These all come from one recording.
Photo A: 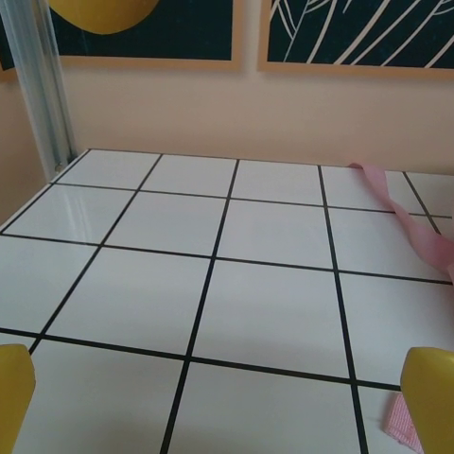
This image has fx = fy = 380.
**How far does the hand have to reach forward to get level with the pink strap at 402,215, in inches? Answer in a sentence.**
The gripper's remaining advance to be level with the pink strap at 402,215 is 10.2 inches.

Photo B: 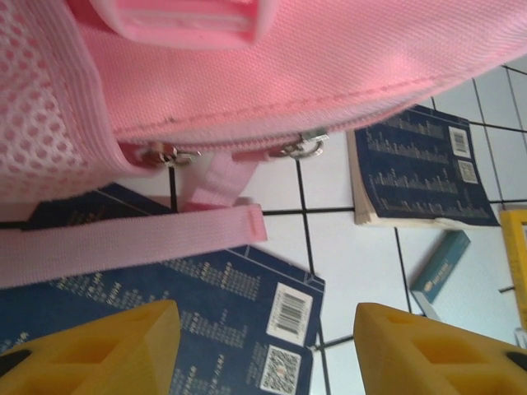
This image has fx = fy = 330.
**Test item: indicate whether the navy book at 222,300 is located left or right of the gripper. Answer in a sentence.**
The lateral correction needed for the navy book at 222,300 is to the left.

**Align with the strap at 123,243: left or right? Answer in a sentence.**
In this image, the strap at 123,243 sits on the gripper's left.

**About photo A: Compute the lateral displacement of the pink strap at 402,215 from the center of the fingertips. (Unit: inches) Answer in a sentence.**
Measured left/right from the fingertips, the pink strap at 402,215 sits 7.1 inches to the right.

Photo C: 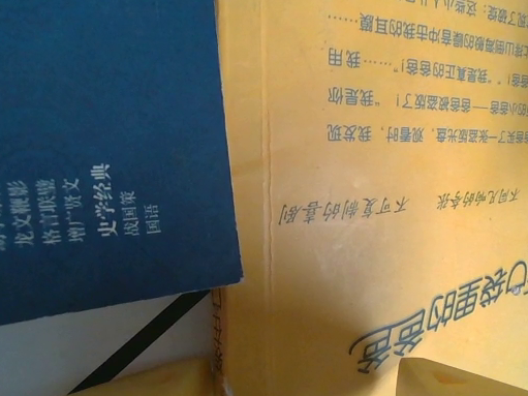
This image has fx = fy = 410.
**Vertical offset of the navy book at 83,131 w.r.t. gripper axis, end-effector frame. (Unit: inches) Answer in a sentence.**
For the arm to point straight at the navy book at 83,131, its up/down shift in the gripper's own frame is 2.3 inches up.

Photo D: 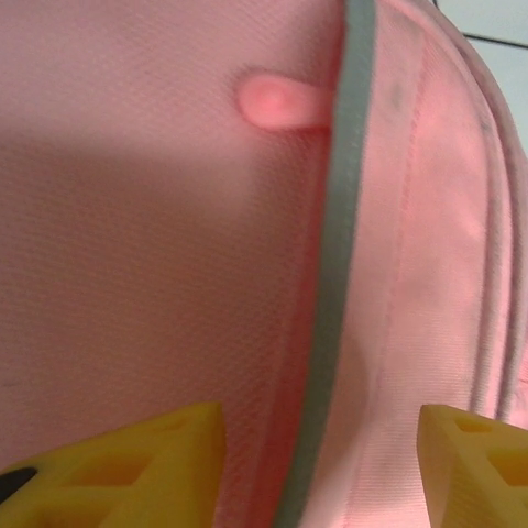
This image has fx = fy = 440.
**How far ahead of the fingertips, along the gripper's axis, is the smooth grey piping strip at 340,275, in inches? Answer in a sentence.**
The along-axis distance from the fingertips to the smooth grey piping strip at 340,275 works out to 0.7 inches.

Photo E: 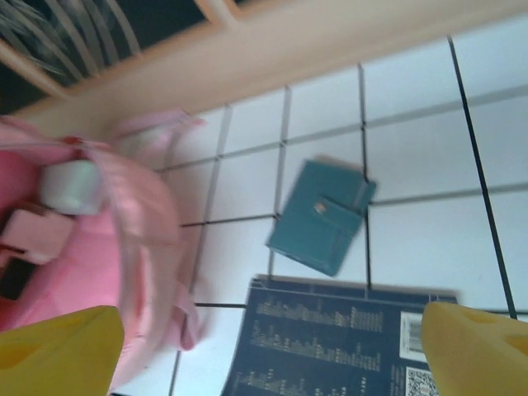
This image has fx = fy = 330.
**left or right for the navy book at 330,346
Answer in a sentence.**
Horizontally, the navy book at 330,346 is offset from the gripper to the right.

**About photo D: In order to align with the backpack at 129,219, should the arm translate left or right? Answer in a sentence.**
The side of the gripper that the backpack at 129,219 is on is the left.

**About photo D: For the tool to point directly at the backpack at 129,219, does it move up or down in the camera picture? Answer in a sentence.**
In the wrist camera frame, the gripper points at the backpack at 129,219 by going up.

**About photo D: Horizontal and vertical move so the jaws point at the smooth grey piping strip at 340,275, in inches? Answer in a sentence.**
Aligning the claw with the smooth grey piping strip at 340,275 in the end effector's frame takes 0.2 inches to the right and 1.1 inches up.

